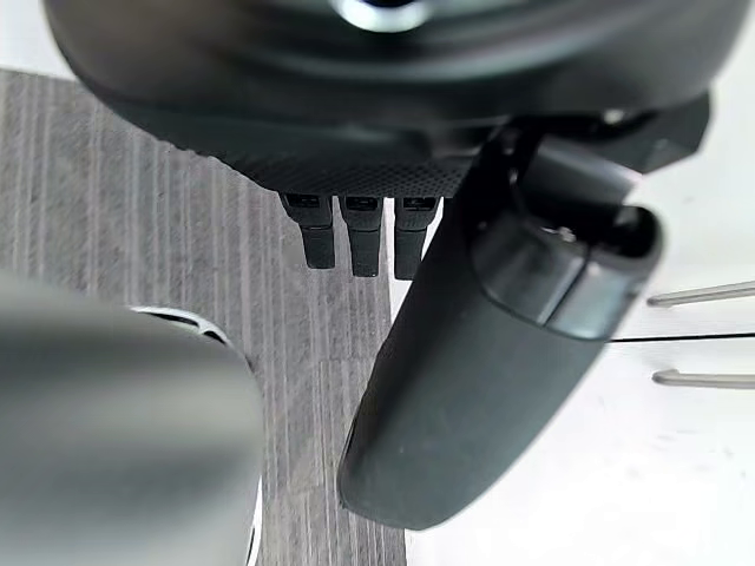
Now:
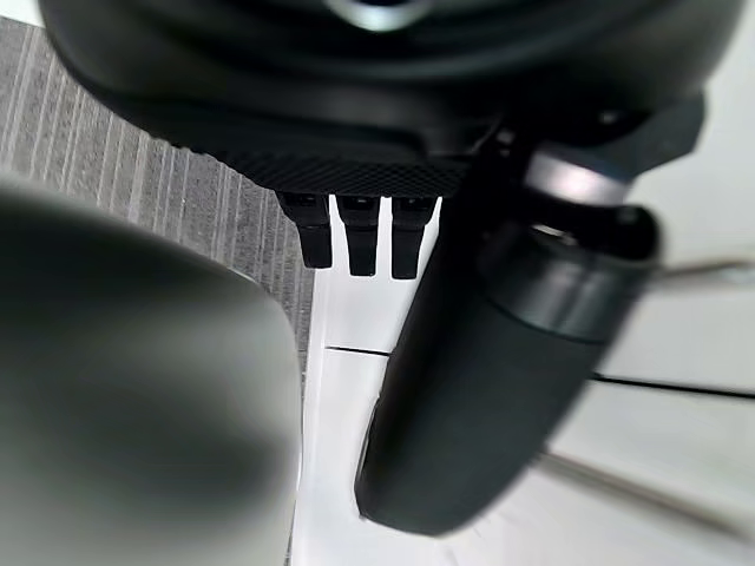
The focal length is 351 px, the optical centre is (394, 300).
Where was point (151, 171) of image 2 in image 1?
[256, 215]
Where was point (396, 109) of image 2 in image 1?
on the gripper
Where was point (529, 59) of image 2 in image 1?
on the gripper
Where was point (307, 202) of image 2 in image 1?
on the gripper
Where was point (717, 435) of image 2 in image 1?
out of view
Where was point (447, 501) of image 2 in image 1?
on the gripper
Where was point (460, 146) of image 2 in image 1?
on the gripper
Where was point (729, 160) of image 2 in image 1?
out of view
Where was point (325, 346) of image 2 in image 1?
hidden
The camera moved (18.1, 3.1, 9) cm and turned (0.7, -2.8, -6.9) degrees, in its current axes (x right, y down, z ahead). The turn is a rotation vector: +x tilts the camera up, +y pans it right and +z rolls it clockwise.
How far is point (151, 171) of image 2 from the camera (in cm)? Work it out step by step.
In image 1: (256, 215)
Lens distortion: small
Corrected for the turn = (256, 215) rotated by (-0.7, 2.8, 6.9) degrees = (286, 206)
Disparity in x = 286 - 151 = 135 px
Pixels from centre = 286 - 394 = -108 px
Depth = (focal length * move right - pixels from centre * move ahead) / disparity = (351 * 18.1 - (-108) * 9) / 135 = (6353.1 - (-972)) / 135 = 7325.1 / 135 = 54.3 cm
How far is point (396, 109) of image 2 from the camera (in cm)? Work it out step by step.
In image 1: it moves with the camera, so can't triangulate
Depth ~ 4.7 cm
